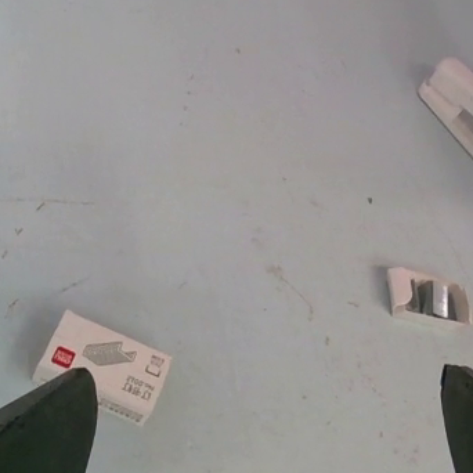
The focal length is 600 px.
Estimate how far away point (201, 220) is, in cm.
35.2
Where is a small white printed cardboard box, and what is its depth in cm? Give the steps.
Pixel: (126, 364)
Edge pixels: (48, 345), (158, 394)
Apparent size = √((158 − 48)² + (394 − 345)²) = 120 px
True size ≈ 5.3 cm
Depth = focal length × true size / apparent size = 600 × 5.3 / 120 = 26.5 cm
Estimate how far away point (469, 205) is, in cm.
49.3
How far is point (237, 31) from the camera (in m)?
0.45
